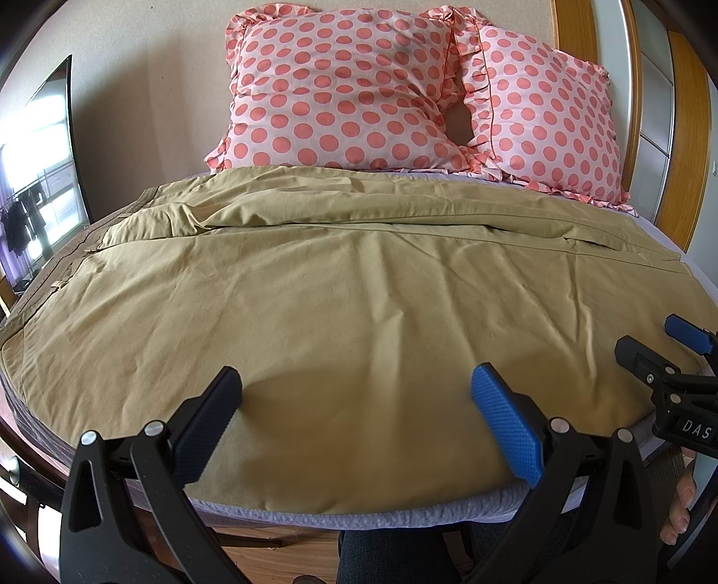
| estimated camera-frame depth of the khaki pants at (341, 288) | 0.162m |
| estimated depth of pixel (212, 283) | 0.162m |
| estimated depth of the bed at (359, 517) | 0.068m |
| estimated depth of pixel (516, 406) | 0.074m |
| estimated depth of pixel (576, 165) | 0.342m |
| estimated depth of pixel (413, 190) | 0.299m |
